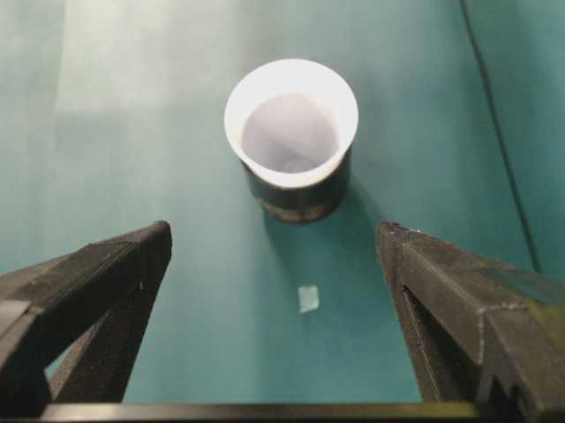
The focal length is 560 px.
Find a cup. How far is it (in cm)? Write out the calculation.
Location: (291, 118)
Opposite edges: (274, 216), (301, 59)
Size in pixels = sqrt((301 - 274)^2 + (216 - 59)^2) = 159 px
Real size ≈ 10.5 cm
Distance from the camera = focal length * real size / size in pixels = 560 * 10.5 / 159 = 37.0 cm
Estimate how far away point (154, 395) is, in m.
0.353
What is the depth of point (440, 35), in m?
0.447
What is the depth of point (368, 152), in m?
0.410
